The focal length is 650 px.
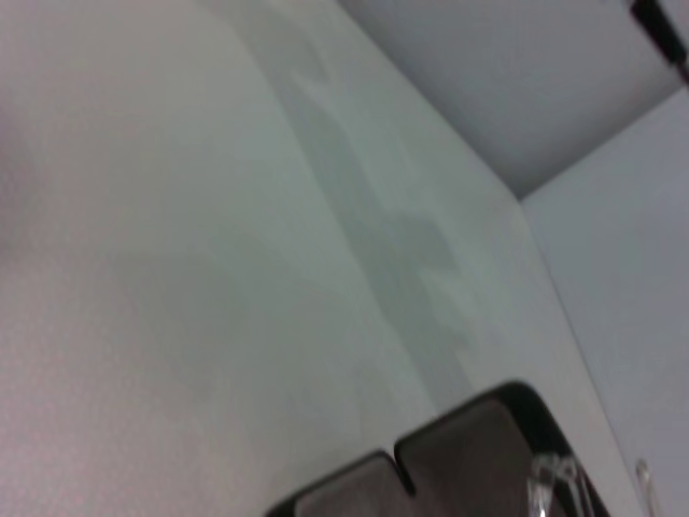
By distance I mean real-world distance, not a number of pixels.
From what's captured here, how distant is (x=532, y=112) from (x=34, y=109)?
1.738 feet

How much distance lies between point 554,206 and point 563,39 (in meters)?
0.159

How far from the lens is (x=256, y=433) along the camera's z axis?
20.4 centimetres

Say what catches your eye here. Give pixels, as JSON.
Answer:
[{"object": "case", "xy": [463, 452]}, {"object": "glasses", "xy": [554, 479]}]

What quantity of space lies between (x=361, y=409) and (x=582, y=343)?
375 millimetres

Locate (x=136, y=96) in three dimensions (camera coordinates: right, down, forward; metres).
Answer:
(-0.081, -0.062, 0.248)

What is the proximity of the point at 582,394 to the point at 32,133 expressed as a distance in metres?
0.447

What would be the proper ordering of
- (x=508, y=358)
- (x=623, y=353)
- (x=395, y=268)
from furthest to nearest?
1. (x=623, y=353)
2. (x=508, y=358)
3. (x=395, y=268)

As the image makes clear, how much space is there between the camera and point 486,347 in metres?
0.403

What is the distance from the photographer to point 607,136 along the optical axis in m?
0.658

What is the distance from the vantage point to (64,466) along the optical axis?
5.90 inches

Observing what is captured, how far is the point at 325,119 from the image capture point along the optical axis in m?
0.392

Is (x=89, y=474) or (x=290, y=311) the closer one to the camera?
(x=89, y=474)

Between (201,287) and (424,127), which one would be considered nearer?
(201,287)

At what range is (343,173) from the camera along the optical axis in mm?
370

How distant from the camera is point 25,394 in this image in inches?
5.97

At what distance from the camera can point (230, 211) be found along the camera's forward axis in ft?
0.843

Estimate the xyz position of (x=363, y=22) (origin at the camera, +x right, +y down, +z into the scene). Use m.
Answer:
(0.010, -0.212, 0.581)
